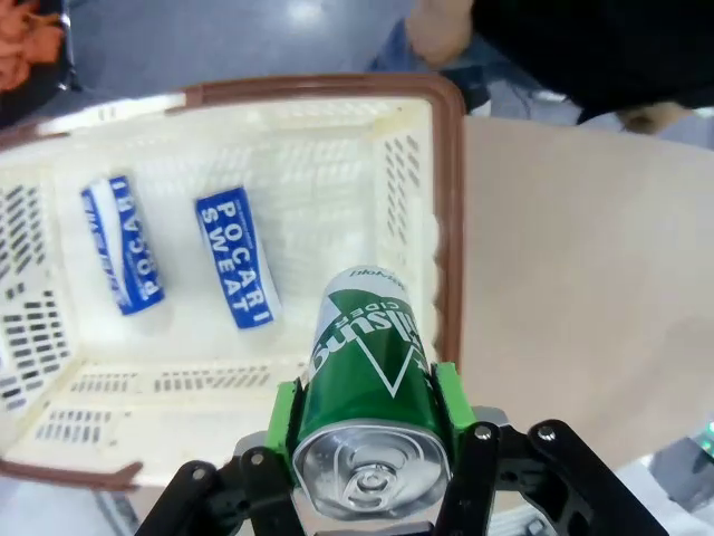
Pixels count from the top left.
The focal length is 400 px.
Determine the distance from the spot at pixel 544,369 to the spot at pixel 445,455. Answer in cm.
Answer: 49.5
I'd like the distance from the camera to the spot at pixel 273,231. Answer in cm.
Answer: 40.1
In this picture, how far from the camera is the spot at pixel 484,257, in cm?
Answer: 46.5
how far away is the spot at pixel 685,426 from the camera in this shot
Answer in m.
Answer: 0.703
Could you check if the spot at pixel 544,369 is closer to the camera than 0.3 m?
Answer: No
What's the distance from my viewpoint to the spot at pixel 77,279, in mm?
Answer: 368
